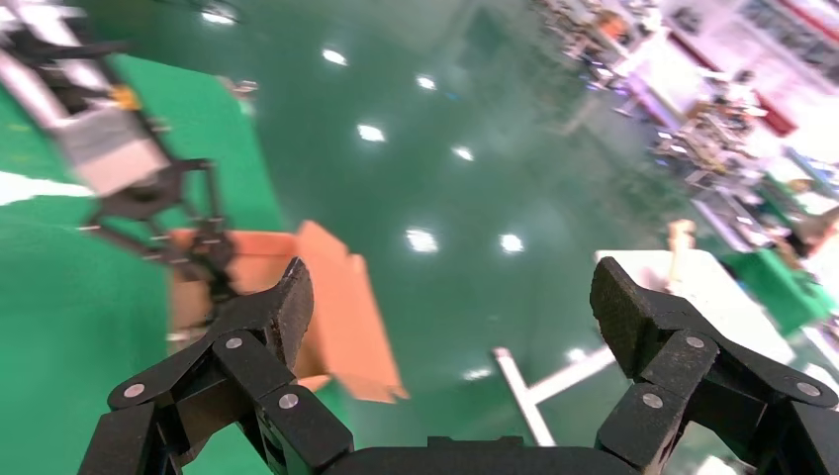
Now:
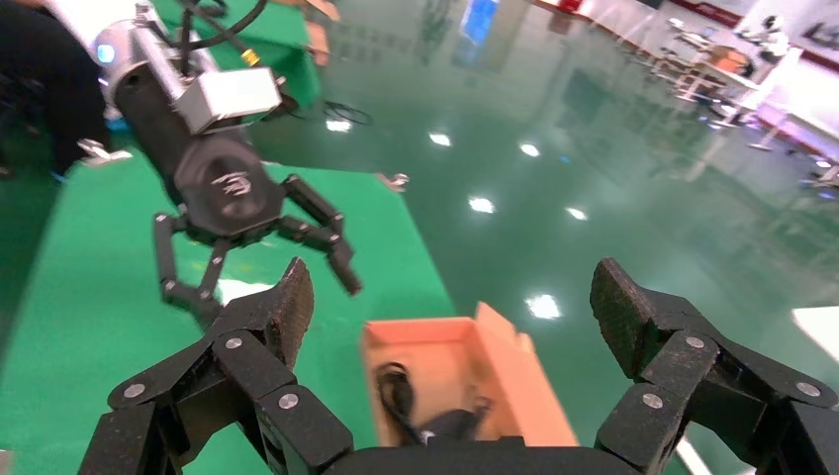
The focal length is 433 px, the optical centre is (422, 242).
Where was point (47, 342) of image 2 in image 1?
out of view
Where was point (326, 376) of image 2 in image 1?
[122, 285]
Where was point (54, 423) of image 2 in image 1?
out of view
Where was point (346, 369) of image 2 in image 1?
[149, 279]
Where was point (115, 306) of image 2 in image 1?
out of view
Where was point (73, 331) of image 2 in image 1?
out of view
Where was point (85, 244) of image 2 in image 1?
out of view
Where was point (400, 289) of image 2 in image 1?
[229, 202]
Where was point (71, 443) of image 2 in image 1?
out of view
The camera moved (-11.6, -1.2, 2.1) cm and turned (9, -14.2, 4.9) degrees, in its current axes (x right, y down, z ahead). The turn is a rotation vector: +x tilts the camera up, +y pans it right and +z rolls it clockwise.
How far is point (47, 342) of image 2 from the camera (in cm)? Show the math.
In image 1: out of view, so can't triangulate
Depth by eye ~ 58.7 cm
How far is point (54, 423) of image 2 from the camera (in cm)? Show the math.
In image 1: out of view, so can't triangulate
Depth by eye ~ 51.9 cm
